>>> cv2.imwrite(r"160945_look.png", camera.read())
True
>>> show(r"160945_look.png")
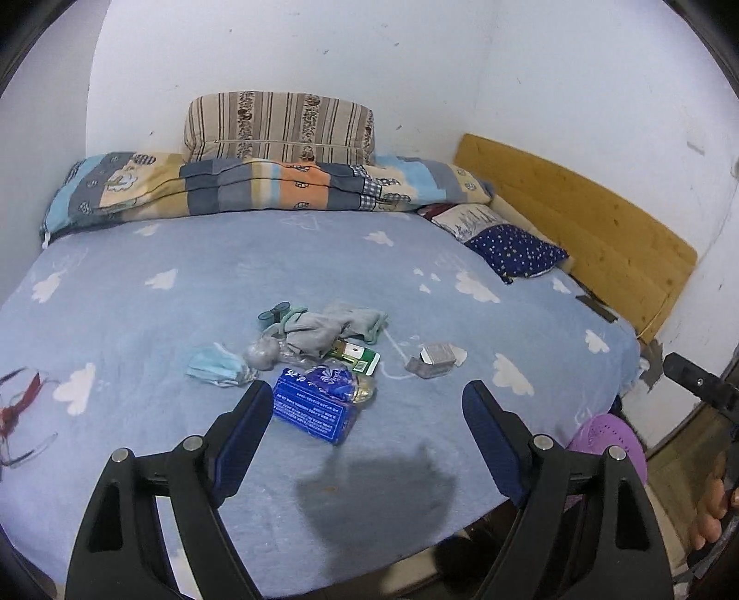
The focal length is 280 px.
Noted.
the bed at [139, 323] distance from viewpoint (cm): 36.3
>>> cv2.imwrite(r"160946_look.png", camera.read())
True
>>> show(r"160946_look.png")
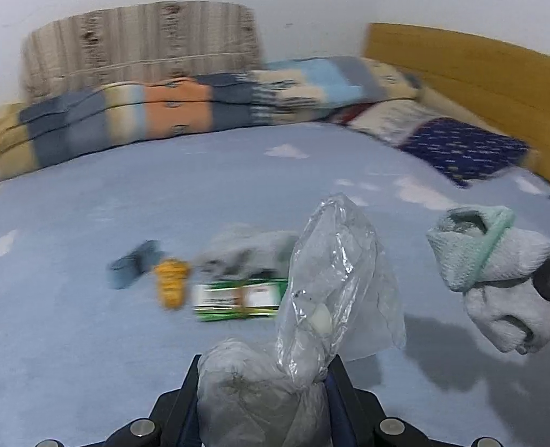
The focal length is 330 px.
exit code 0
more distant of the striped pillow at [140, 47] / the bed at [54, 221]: striped pillow
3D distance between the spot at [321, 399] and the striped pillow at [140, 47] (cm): 108.0
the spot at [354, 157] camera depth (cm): 72.0
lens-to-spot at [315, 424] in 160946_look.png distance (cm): 8.4
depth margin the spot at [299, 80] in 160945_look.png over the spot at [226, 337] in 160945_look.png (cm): 48.7
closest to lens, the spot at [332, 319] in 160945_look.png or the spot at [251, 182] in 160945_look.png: spot at [332, 319] in 160945_look.png
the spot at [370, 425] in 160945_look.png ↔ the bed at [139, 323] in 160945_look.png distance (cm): 41.0
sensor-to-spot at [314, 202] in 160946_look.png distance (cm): 50.2
